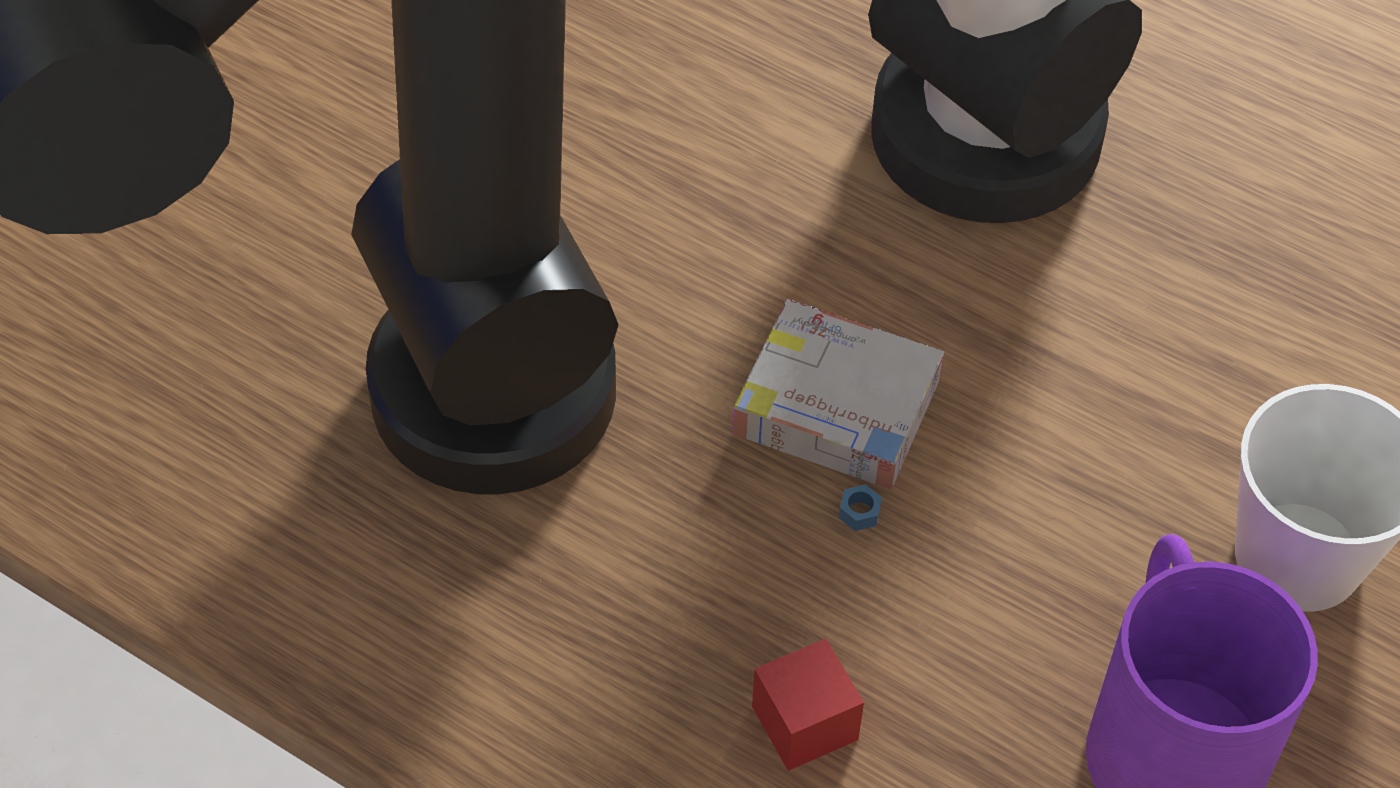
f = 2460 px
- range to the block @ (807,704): 44.6 inches
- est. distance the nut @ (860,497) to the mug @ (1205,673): 7.5 inches
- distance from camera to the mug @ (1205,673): 46.0 inches
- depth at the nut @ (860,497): 48.7 inches
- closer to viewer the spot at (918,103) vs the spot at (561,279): The spot at (561,279)
